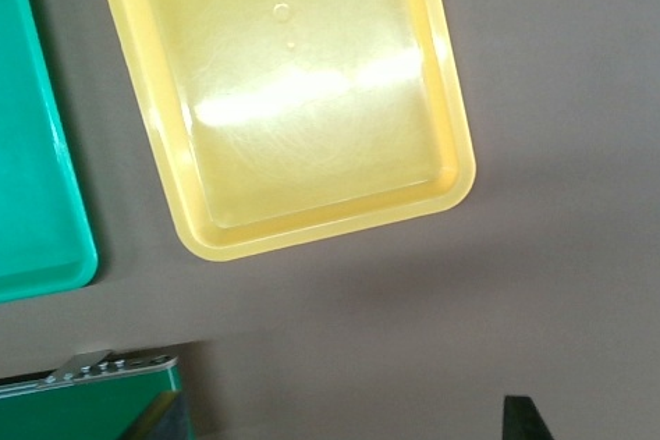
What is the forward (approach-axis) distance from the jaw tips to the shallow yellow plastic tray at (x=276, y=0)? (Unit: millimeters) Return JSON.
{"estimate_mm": 327}
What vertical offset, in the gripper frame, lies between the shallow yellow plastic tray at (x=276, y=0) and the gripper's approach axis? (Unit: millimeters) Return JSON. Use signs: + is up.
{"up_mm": 207}
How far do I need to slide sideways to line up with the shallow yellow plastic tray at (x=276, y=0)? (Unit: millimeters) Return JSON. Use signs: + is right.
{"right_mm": -81}
